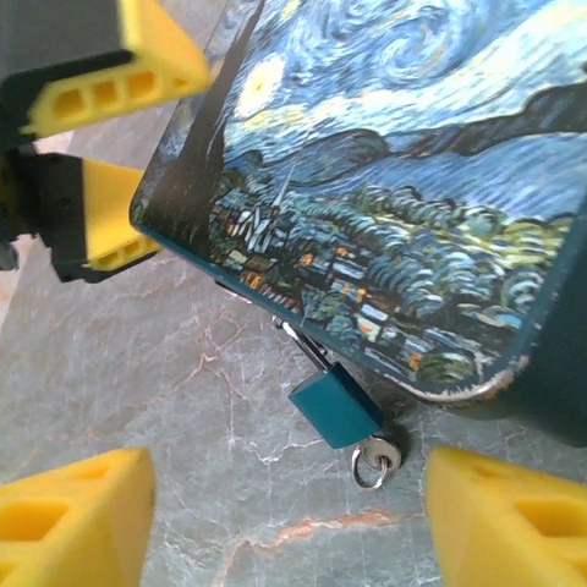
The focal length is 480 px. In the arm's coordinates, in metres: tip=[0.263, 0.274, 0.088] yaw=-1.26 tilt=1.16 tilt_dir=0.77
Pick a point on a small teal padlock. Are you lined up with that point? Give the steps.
Small teal padlock: at (334, 402)
Going straight down, the gripper lands at: (292, 469)
Error right in the image ≈ -0.029 m, ignoring height (the point only appears right of the landing spot because of the viewpoint)
Error up in the image ≈ 0.028 m
Image right, in the arm's axes = (cos(yaw), sin(yaw)) = (cos(-1.26), sin(-1.26)) = (0.306, -0.952)
Image up, in the arm's axes = (-sin(yaw), cos(yaw)) = (0.952, 0.306)
Move = error right × image right + error up × image up = -0.029 × (0.306, -0.952) + 0.028 × (0.952, 0.306) = (0.018, 0.036) m
Target = tip + move = (0.263, 0.274) + (0.018, 0.036) = (0.281, 0.310) m
Distance to move = √(0.018² + 0.036²) = 0.040 m
Lined up (within 0.02 m)? 0.040 ≥ 0.02, so no
